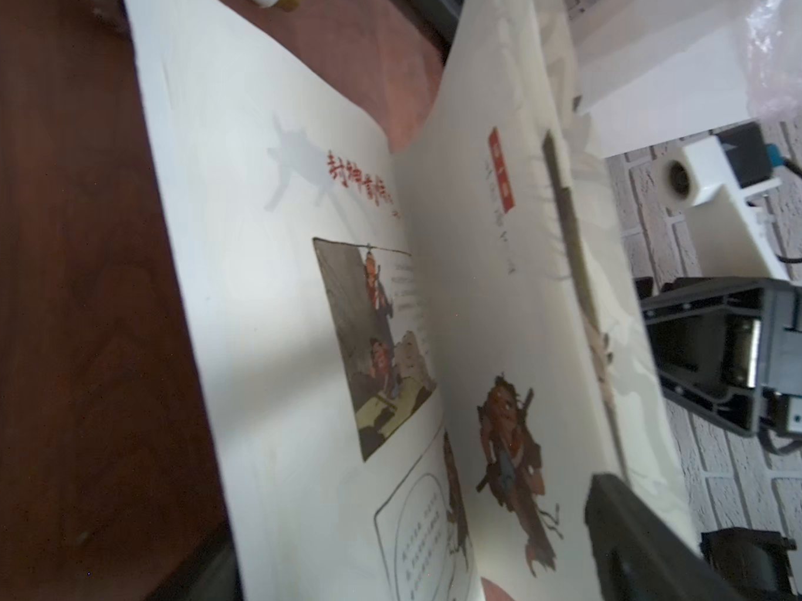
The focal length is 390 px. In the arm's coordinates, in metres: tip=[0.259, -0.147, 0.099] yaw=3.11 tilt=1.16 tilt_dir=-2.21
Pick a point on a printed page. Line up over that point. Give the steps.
Printed page: pixel (277, 185)
Spot straight below the gripper: (244, 464)
Gap right in the picture ≈ -0.037 m, ignoring height (the point only appears right of the landing spot because of the viewpoint)
Gap up in the picture ≈ 0.072 m
Picture right, in the arm's axes = (cos(yaw), sin(yaw)) = (cos(3.11), sin(3.11)) = (-1.000, 0.032)
Picture up, in the arm's axes = (-sin(yaw), cos(yaw)) = (-0.032, -1.000)
Move = gap right × picture right + gap up × picture up = -0.037 × (-1.000, 0.032) + 0.072 × (-0.032, -1.000) = (0.035, -0.073) m
Target = tip + move = (0.259, -0.147) + (0.035, -0.073) = (0.294, -0.220) m
Distance to move = √(0.035² + (-0.073)²) = 0.081 m
Lined up before the move (within 0.02 m)? 0.081 ≥ 0.02, so no
